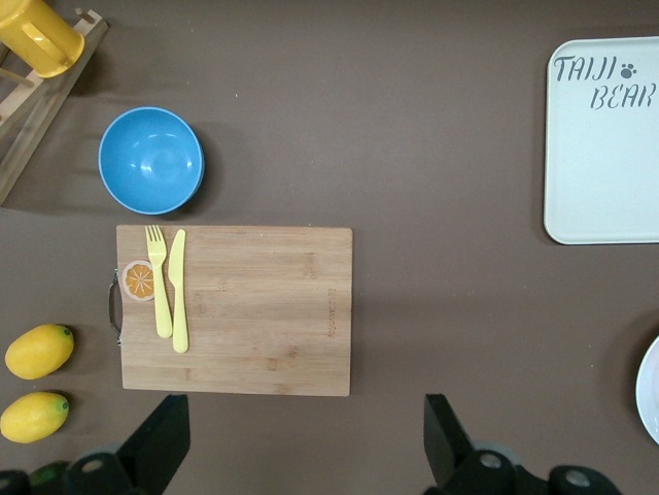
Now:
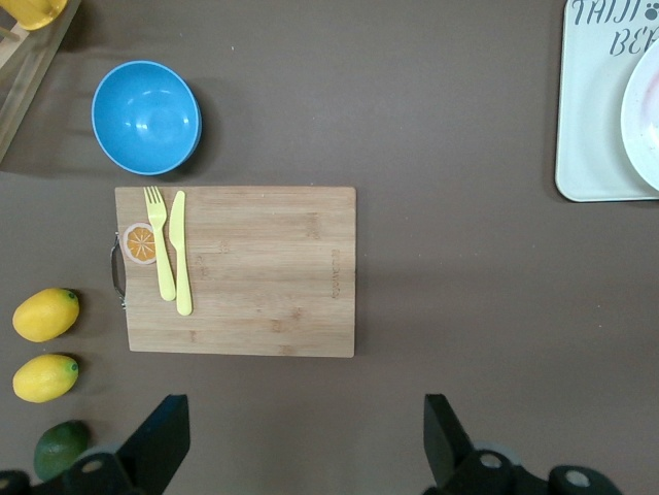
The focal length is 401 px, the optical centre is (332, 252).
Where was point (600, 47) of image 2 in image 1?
[581, 102]
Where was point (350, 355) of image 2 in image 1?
[346, 394]
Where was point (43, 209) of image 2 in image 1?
[44, 245]
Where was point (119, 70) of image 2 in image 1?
[128, 115]
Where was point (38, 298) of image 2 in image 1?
[33, 334]
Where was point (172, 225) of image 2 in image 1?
[171, 263]
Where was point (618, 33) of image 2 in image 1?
[597, 89]
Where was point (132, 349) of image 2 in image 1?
[125, 386]
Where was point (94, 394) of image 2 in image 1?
[83, 433]
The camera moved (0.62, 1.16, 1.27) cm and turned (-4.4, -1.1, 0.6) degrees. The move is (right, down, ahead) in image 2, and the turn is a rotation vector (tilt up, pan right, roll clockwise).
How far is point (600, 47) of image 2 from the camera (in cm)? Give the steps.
In image 1: (581, 102)
Lens distortion: small
With the camera's turn undone = (581, 102) rotated by (4.4, 1.1, -0.6) degrees = (599, 61)
Shift in y = 61 - 47 = 14 px
Pixels from centre = 61 - 252 = -191 px
Depth = (focal length × move down - pixels from centre × move ahead) / shift = (401 × 1.16 - (-191) × 1.27) / 14 = (465.16 - (-242.57)) / 14 = 707.73 / 14 = 50.6 cm
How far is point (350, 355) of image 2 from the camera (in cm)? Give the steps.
In image 1: (346, 394)
Lens distortion: small
With the camera's turn undone = (346, 394) rotated by (4.4, 1.1, -0.6) degrees = (355, 360)
Shift in x = 355 - 350 = 5 px, too small to triangulate
Depth ≈ 56.7 cm
